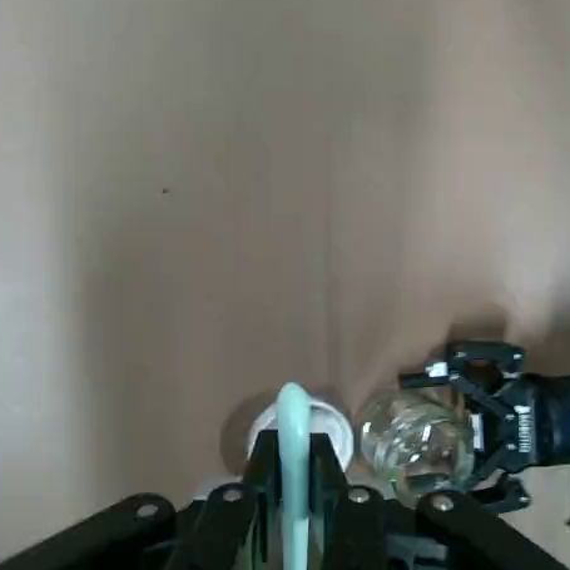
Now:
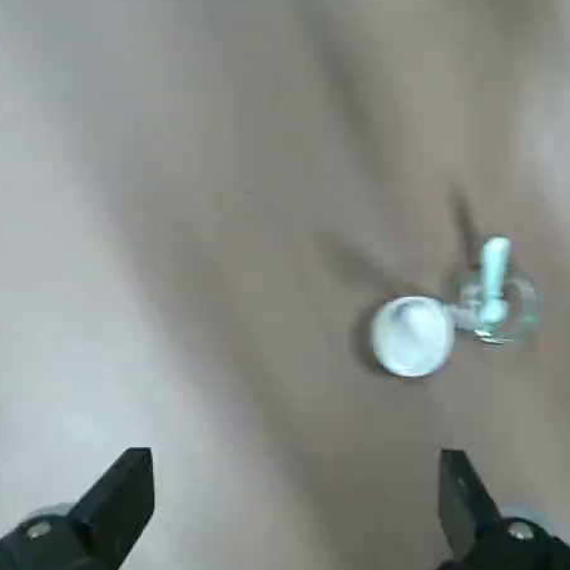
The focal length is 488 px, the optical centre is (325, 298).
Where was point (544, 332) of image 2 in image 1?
hidden
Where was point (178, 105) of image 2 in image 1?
[111, 34]
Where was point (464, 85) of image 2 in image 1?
[489, 171]
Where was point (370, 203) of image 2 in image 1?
[319, 265]
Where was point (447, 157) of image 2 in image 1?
[437, 247]
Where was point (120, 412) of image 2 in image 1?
out of view
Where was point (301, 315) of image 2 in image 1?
[171, 372]
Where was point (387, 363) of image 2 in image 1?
hidden
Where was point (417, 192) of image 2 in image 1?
[384, 274]
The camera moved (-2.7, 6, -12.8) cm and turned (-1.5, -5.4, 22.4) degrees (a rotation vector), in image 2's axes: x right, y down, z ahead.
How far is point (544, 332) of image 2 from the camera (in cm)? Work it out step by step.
In image 1: hidden, so can't triangulate
Estimated depth ≈ 57.9 cm
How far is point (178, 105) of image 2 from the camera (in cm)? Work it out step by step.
In image 1: (111, 34)
Lens distortion: small
With the camera's turn undone = (111, 34) rotated by (1.5, 5.4, -22.4) degrees = (78, 120)
Shift in x = 78 − 178 = -100 px
Pixels from centre = 78 − 325 = -247 px
Depth = (focal length × move right − pixels from centre × move ahead) ÷ shift = (488 × (-2.7) − (-247) × (-12.8)) ÷ (-100) = (-1317.6 − 3161.6) ÷ (-100) = -4479.2 ÷ (-100) = 44.8 cm
